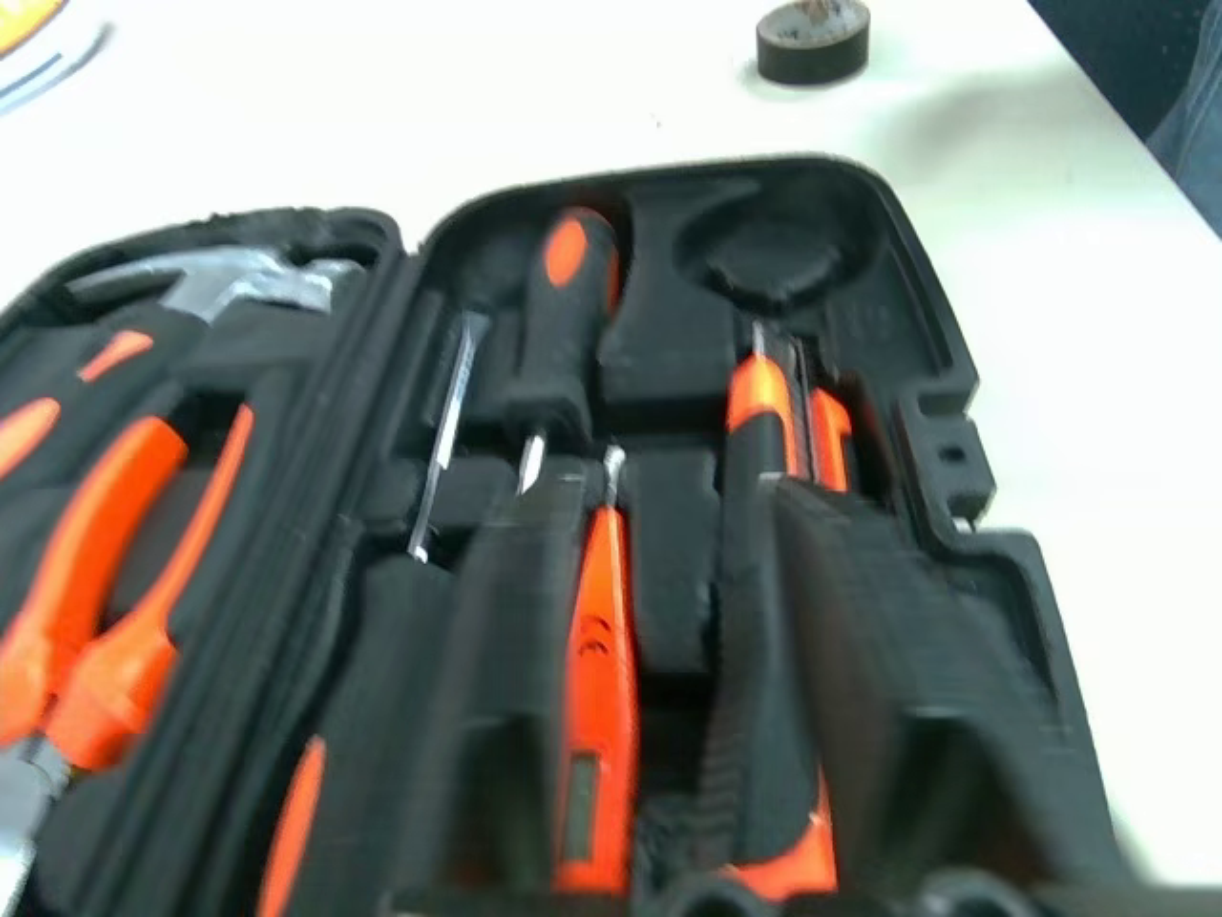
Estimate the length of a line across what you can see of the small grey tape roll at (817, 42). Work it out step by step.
Real size ≈ 4.3 cm
Edges: (757, 42), (867, 42)
Apparent size = 867 - 757 = 110 px
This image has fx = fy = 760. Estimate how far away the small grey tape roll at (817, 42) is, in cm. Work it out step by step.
Distance = focal length * real size / apparent size = 760 * 4.3 / 110 = 29.7 cm
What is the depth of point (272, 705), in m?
0.125
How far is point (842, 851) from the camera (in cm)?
7.0
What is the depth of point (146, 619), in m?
0.136
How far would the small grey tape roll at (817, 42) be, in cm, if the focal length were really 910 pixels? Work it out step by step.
Distance = focal length * real size / apparent size = 910 * 4.3 / 110 = 35.6 cm
